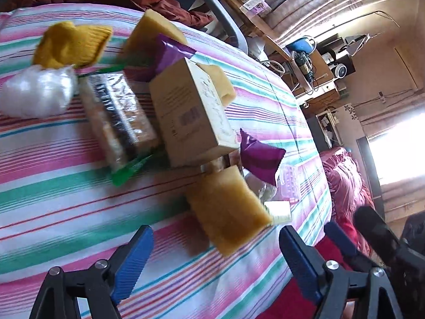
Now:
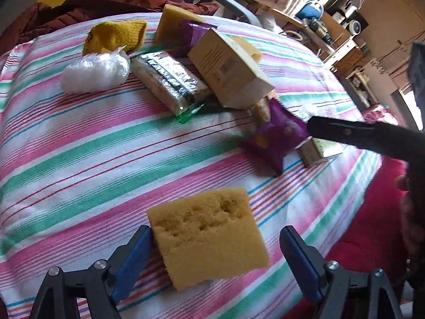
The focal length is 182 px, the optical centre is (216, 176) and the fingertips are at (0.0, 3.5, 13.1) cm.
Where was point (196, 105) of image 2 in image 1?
[139, 160]
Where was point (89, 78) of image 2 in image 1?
[24, 103]
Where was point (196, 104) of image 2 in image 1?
[138, 159]
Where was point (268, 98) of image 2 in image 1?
[227, 157]
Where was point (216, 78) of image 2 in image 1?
[172, 128]
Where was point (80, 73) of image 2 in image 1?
[16, 95]
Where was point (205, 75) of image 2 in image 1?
[160, 119]
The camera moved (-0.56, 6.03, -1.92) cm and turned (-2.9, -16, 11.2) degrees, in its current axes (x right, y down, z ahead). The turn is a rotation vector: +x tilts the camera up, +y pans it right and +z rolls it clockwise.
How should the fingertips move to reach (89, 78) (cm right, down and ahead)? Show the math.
Same point in image 1: (24, 103)
Lens distortion: too large to triangulate
Estimated depth ≈ 12.0 cm
Right of the camera ≈ -11.8 cm
Down from the camera ≈ -9.1 cm
Offset = (right, down, depth) - fingertips = (-11.8, -9.1, 12.0) - (0.0, 3.5, 13.1) = (-11.8, -12.6, -1.1) cm
Between the fingers? no
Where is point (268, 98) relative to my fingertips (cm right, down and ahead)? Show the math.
Same point in image 1: (227, 157)
Lens distortion: too large to triangulate
Estimated depth ≈ 21.7 cm
Right of the camera ≈ 6.9 cm
Down from the camera ≈ -10.2 cm
Offset = (right, down, depth) - fingertips = (6.9, -10.2, 21.7) - (0.0, 3.5, 13.1) = (6.9, -13.7, 8.6) cm
Between the fingers? no
